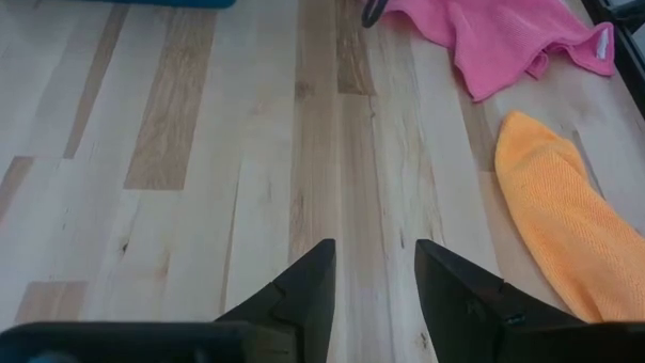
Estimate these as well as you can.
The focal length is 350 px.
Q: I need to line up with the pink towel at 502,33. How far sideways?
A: Maybe 178 mm right.
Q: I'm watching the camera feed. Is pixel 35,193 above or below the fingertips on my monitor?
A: Pixel 35,193 appears above the fingertips in the frame.
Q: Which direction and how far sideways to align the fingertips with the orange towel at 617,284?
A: Should be 193 mm right.
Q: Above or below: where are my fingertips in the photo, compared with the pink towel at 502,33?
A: In the photo, the fingertips are below the pink towel at 502,33.
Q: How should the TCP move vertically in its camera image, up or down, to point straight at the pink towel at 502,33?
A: Move the hand up.
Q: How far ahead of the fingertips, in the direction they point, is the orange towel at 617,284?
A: 119 mm forward.
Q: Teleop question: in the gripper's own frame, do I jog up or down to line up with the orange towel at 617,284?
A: Go down.
